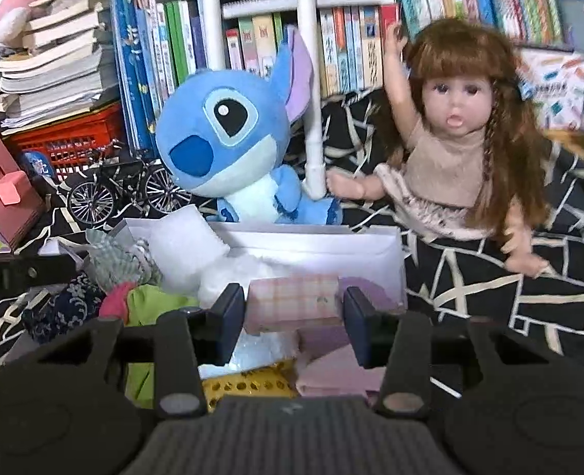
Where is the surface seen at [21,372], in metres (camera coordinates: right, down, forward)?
(-0.056, 0.030, 0.062)

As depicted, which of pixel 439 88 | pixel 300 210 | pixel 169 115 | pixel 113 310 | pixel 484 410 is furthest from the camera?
pixel 300 210

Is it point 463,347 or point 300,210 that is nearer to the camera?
point 463,347

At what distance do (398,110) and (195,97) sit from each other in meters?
0.194

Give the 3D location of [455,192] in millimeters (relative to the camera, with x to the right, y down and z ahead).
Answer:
(164, -43, 357)

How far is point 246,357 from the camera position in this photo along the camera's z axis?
23.0cm

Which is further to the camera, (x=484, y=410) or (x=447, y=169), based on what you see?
(x=447, y=169)

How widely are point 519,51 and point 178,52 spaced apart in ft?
1.378

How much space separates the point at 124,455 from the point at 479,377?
0.070 metres

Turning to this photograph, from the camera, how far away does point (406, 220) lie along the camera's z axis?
0.401 metres

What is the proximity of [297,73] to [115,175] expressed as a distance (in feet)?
0.903

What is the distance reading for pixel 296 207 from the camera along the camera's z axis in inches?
14.84

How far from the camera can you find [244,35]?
41.8 centimetres

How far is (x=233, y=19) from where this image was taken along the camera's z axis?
409 mm

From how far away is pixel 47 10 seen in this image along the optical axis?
398mm

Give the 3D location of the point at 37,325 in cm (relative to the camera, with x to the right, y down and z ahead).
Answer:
(-21.3, 7.9, 26.5)

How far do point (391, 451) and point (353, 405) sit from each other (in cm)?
1.3

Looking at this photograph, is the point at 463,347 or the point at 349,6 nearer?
the point at 463,347

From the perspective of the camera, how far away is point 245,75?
343mm

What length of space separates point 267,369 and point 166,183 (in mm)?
310

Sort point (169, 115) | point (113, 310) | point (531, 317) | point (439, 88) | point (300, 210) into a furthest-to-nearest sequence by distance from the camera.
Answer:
point (300, 210)
point (169, 115)
point (439, 88)
point (531, 317)
point (113, 310)

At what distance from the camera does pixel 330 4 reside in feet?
1.207

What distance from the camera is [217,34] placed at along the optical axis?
1.276 feet
